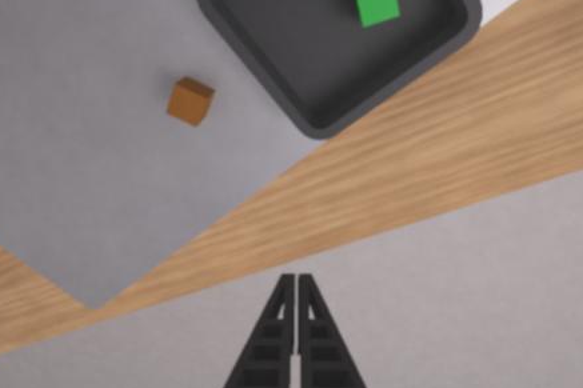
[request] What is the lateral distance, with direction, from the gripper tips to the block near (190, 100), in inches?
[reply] Left by 2.7 in.
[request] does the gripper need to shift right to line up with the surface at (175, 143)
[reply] No.
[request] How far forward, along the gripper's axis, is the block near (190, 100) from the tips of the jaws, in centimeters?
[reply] 12.8 cm.
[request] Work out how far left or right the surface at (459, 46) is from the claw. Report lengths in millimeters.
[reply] Right by 88 mm.
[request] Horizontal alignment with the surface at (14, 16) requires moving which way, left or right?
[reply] Left.
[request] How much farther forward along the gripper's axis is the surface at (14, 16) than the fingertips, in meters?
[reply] 0.156 m.
